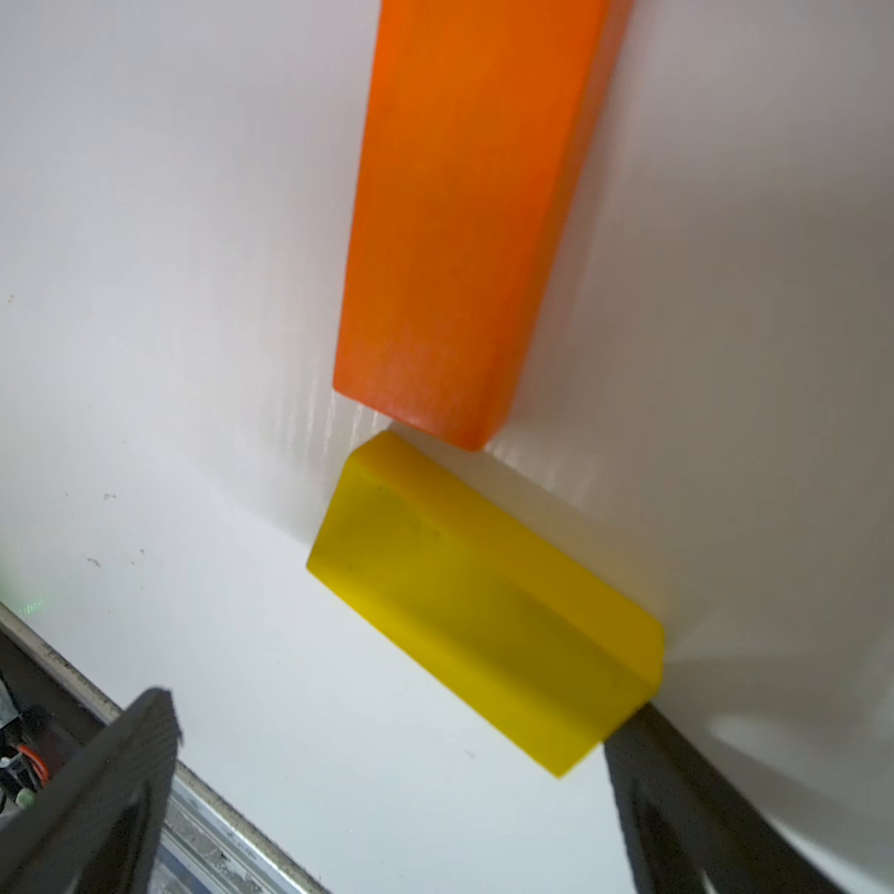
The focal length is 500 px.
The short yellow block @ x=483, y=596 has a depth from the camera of 83 mm.
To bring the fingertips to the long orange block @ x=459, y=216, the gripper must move 10 mm to the right, 83 mm up and 12 mm forward.
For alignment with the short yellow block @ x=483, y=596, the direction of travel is right.
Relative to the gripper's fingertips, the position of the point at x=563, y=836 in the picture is lower.
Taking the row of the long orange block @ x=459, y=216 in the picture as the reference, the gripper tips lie below it.
